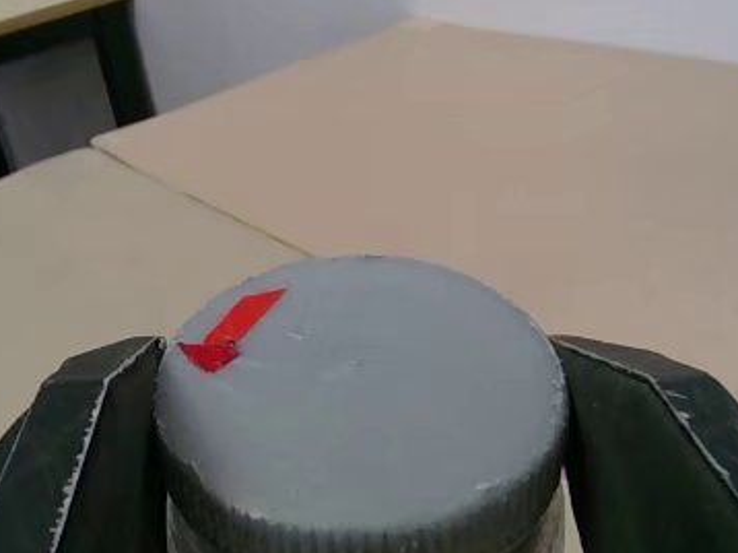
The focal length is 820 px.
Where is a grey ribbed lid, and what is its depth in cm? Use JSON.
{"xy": [361, 395], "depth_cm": 8.8}
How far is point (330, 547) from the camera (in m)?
0.076
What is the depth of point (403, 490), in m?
0.078
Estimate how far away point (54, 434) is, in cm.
7.1
